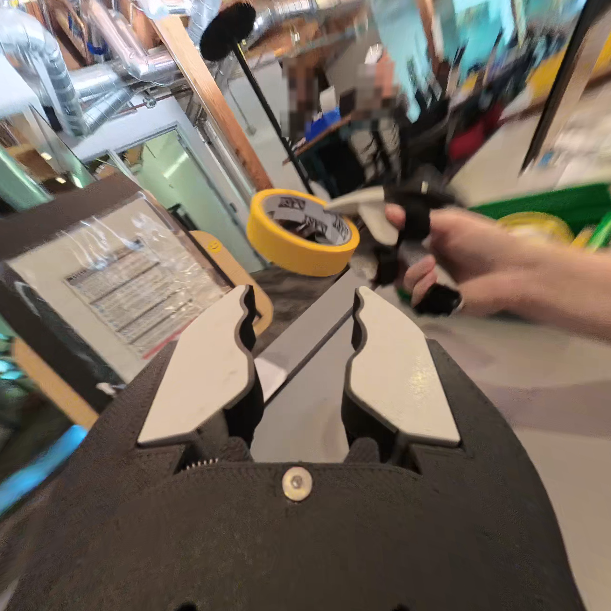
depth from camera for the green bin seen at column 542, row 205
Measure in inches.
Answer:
About 17.4 in from the camera.
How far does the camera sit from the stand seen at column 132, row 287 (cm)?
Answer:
42.1 cm, roughly.
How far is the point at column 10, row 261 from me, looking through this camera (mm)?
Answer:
I'd say 365 mm.
